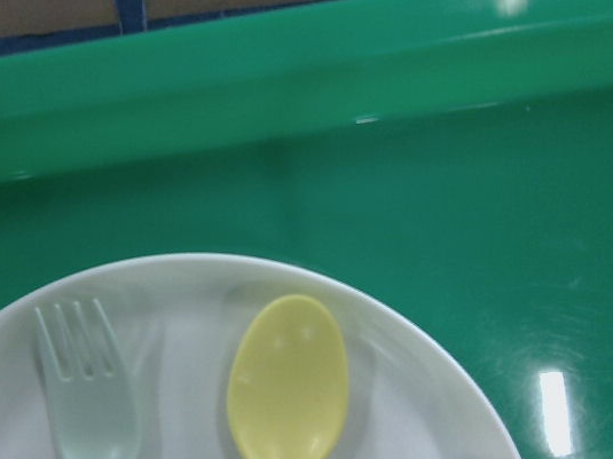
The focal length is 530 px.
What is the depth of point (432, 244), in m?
0.158
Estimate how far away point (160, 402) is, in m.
0.155
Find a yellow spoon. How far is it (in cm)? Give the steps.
Position in the image: (288, 384)
Edge pixels: (228, 418), (344, 418)
Apparent size = 344 − 228 = 116 px
True size ≈ 3.3 cm
Depth = focal length × true size ÷ apparent size = 530 × 3.3 ÷ 116 = 15.1 cm
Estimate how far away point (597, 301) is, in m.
0.159
